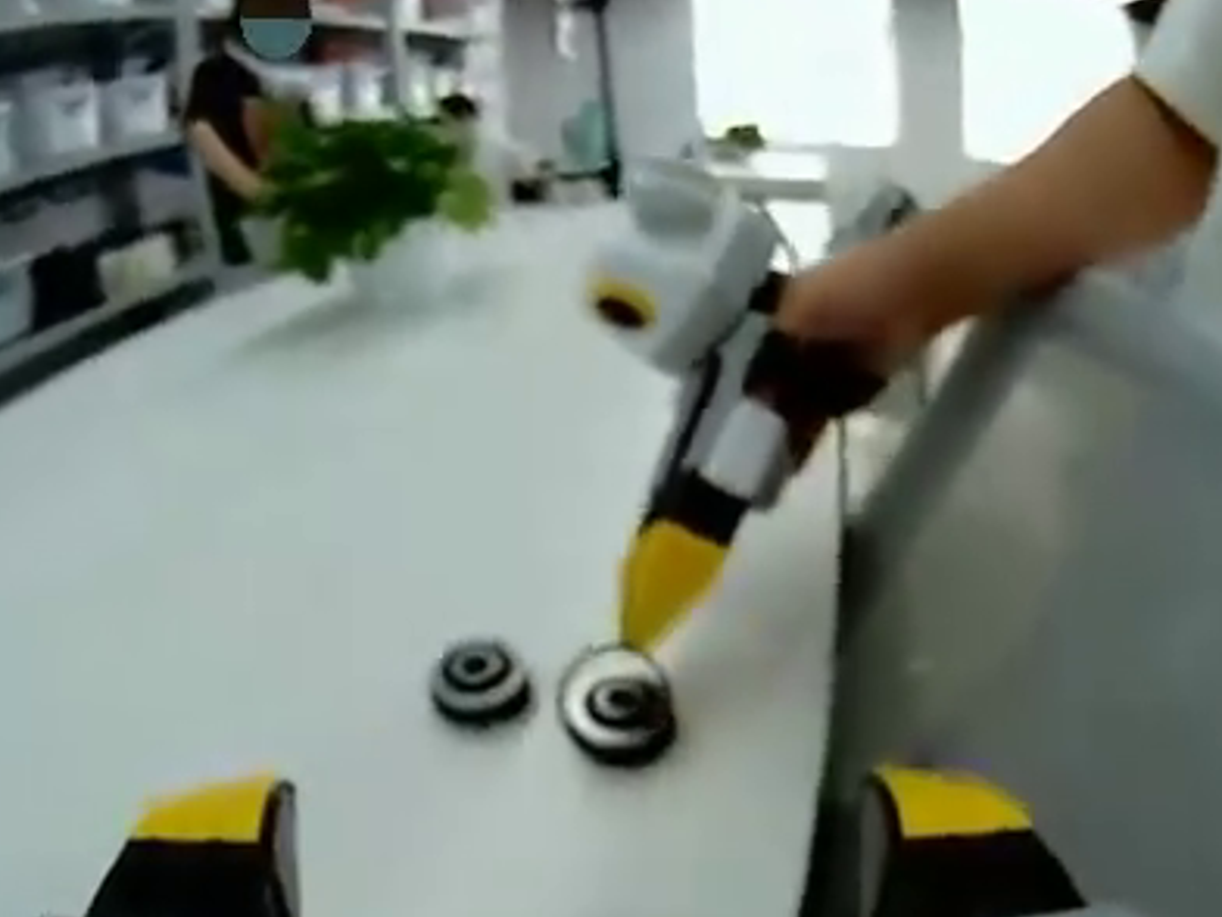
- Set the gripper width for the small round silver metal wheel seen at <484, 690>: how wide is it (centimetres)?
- 4.3 cm
